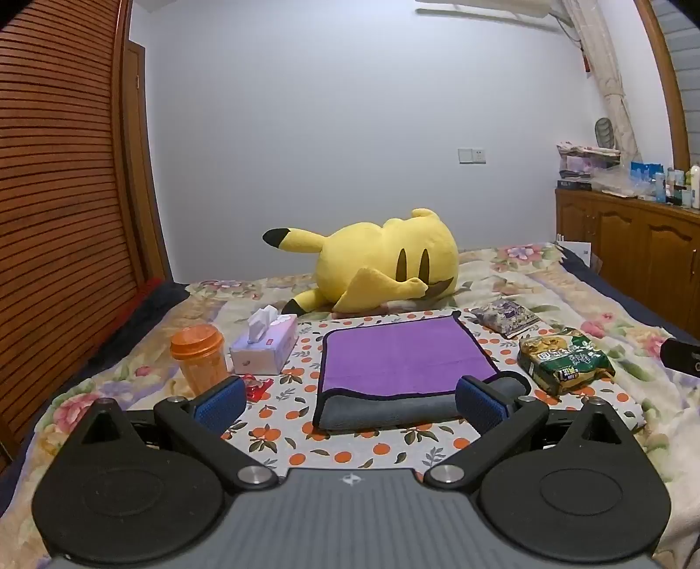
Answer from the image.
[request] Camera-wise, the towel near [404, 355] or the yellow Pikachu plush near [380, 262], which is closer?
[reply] towel
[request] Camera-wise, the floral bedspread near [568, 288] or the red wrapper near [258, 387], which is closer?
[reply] red wrapper
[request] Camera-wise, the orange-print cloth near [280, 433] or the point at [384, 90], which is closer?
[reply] orange-print cloth near [280, 433]
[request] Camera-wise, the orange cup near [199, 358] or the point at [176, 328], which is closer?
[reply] orange cup near [199, 358]
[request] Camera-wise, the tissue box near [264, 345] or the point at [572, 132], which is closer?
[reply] tissue box near [264, 345]
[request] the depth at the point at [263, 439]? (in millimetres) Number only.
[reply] 413
